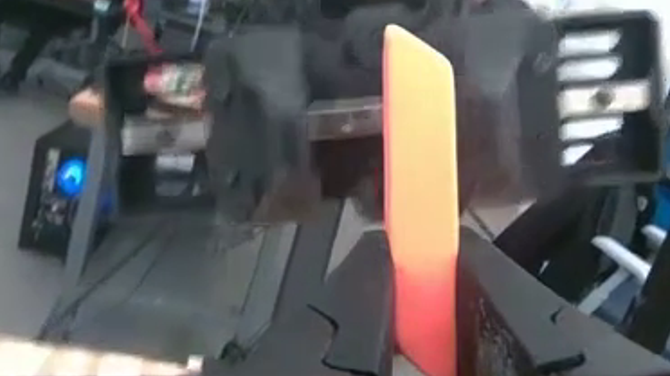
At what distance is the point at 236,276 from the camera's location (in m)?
2.482

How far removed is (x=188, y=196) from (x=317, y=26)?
0.248ft

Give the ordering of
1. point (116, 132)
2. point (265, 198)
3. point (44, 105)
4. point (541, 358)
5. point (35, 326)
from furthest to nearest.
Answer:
point (44, 105)
point (35, 326)
point (116, 132)
point (265, 198)
point (541, 358)

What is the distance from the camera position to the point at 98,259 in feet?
7.636

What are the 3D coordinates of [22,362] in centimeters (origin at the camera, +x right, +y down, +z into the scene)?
(-35.4, 19.8, 69.3)

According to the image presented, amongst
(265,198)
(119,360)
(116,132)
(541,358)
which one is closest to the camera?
(541,358)

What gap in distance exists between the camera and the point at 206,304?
87.57 inches

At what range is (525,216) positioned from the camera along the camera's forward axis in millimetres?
2294

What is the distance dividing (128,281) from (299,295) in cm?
182.7

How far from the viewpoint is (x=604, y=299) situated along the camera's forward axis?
205.6cm

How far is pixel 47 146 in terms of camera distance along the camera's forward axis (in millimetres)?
2347

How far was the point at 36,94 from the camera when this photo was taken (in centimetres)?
443.4

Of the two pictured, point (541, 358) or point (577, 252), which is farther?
point (577, 252)

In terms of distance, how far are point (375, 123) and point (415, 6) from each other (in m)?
0.050

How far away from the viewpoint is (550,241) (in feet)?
7.198

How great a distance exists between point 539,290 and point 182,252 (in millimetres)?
2571

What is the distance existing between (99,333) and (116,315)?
109 mm

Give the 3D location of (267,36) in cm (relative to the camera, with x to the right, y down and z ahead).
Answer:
(-2.1, -4.7, 18.1)

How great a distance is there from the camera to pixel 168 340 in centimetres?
198.5

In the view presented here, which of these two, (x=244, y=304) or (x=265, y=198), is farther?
(x=244, y=304)

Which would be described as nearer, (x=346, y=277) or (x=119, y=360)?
(x=346, y=277)

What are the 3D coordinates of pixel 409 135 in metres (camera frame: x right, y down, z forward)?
(0.012, -0.009, 0.094)

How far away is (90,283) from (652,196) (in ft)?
7.381
